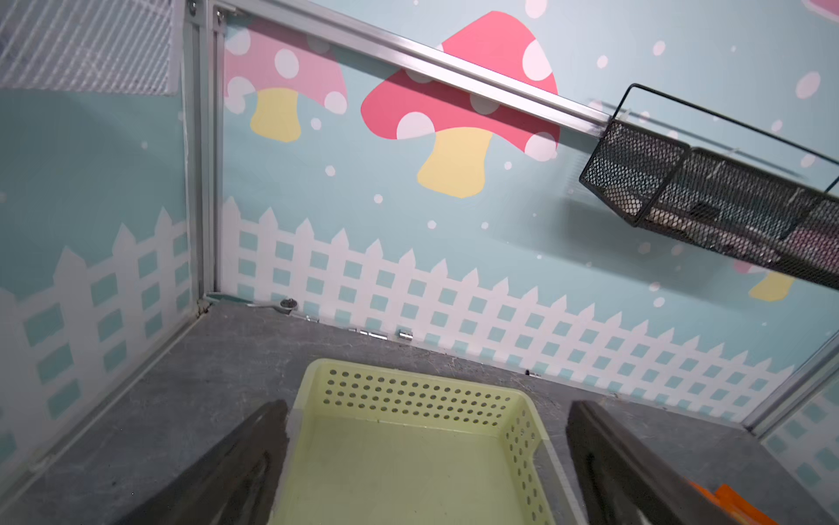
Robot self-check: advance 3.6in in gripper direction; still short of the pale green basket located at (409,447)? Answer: yes
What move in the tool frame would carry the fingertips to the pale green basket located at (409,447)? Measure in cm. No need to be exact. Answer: 2cm left; 29cm down; 17cm forward
